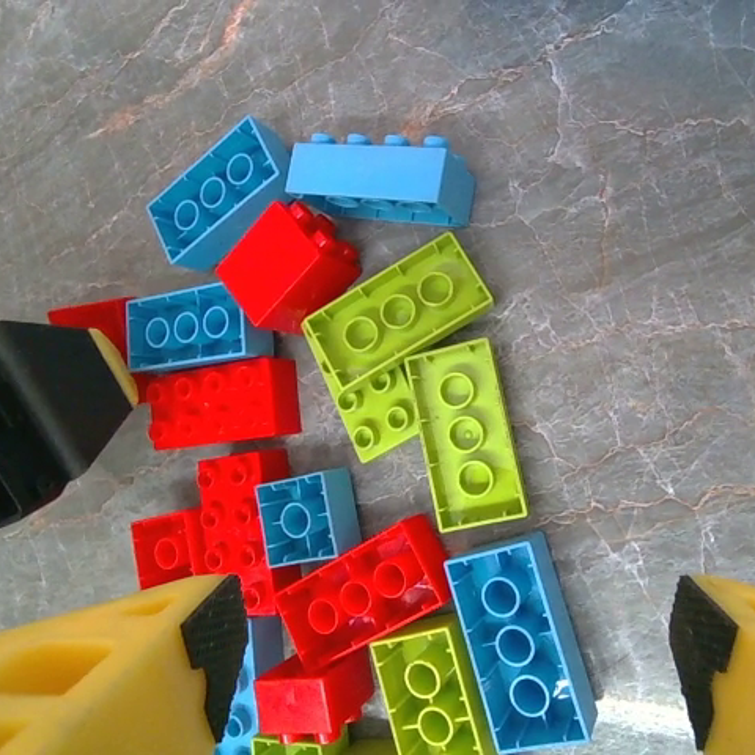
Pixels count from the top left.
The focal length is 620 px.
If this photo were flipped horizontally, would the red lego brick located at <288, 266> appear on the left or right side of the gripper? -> right
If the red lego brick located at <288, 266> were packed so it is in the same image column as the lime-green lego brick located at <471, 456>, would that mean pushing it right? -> yes
